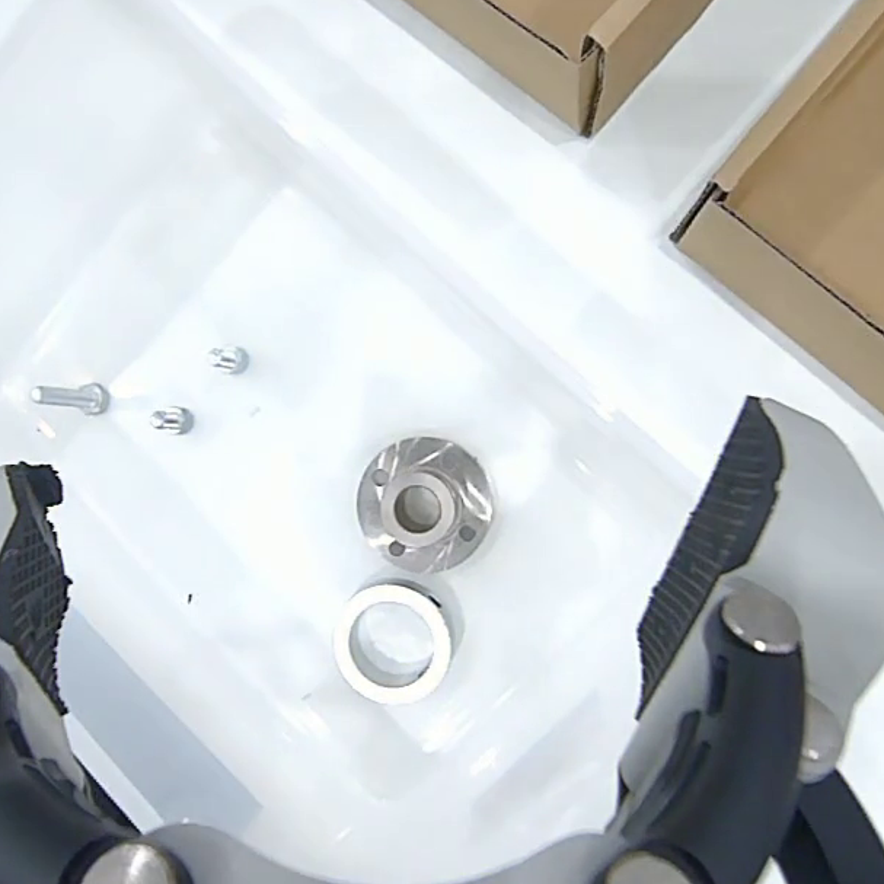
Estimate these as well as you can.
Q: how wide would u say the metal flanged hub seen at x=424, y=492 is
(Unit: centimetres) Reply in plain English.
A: The metal flanged hub seen at x=424, y=492 is approximately 5.7cm in width.
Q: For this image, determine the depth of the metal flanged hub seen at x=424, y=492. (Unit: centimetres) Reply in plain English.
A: Along the camera's viewing axis, the metal flanged hub seen at x=424, y=492 is 28.2cm out.
